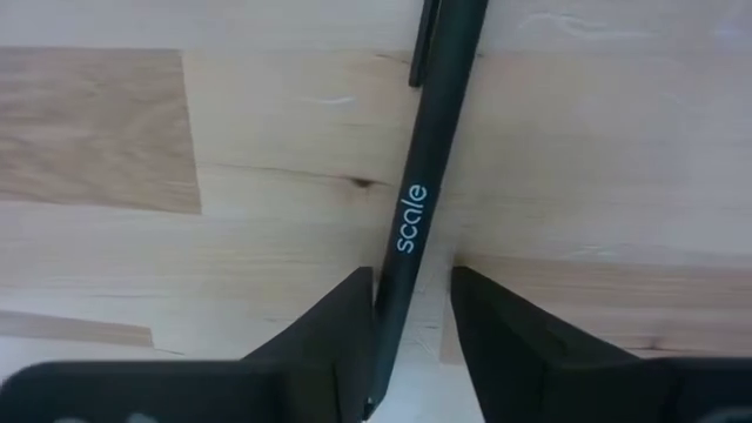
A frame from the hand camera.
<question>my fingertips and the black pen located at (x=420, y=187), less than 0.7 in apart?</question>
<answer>No</answer>
